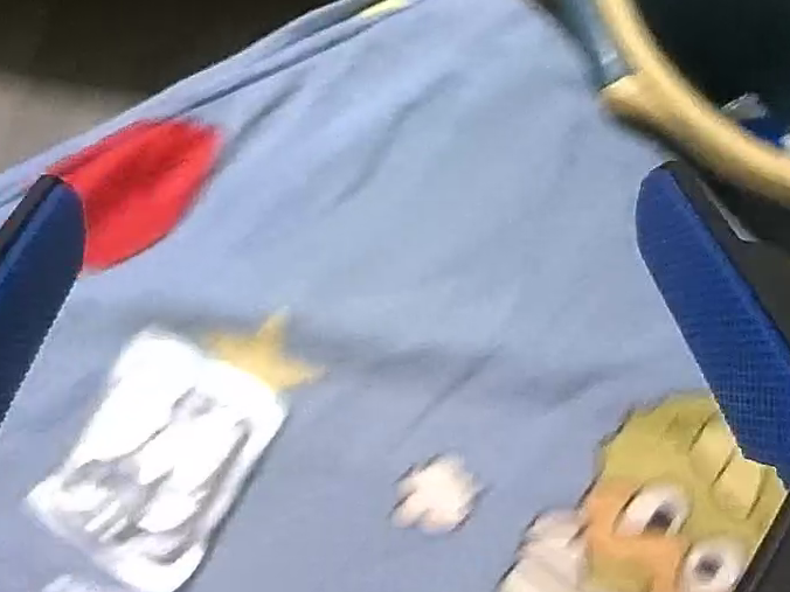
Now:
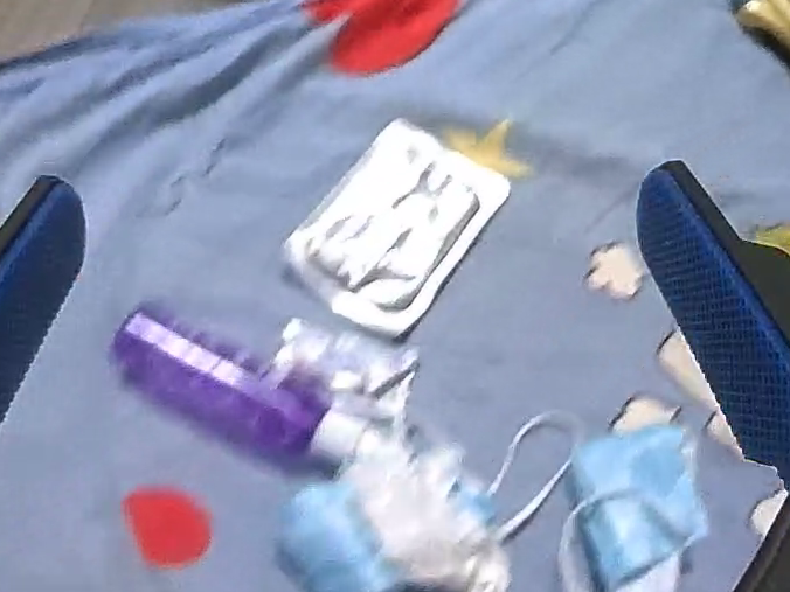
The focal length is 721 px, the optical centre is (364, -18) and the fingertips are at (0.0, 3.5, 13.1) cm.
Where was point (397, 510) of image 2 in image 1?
out of view
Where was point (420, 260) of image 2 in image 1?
[185, 505]
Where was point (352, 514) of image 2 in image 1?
out of view
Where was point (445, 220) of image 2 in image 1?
[211, 454]
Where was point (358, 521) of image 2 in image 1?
out of view
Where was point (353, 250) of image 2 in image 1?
[104, 500]
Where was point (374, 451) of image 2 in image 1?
out of view
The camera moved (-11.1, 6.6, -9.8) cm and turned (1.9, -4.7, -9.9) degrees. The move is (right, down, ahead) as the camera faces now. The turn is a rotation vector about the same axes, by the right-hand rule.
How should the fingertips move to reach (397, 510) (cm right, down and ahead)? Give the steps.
In image 1: out of view, so can't triangulate
Depth by eye ≈ 19.7 cm
Right of the camera ≈ 1.2 cm
Down from the camera ≈ 18.0 cm
From the fingertips = (right, down, depth) - fingertips = (1.2, 18.0, 19.7) - (0.0, 3.5, 13.1) = (1.2, 14.5, 6.6) cm
Between the fingers? no
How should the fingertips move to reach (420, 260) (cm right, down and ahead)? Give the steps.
In image 1: (185, 505)
Lens distortion: too large to triangulate
Depth by eye ≈ 30.9 cm
Right of the camera ≈ 2.5 cm
Down from the camera ≈ 12.7 cm
From the fingertips = (right, down, depth) - fingertips = (2.5, 12.7, 30.9) - (0.0, 3.5, 13.1) = (2.5, 9.2, 17.8) cm
Between the fingers? no
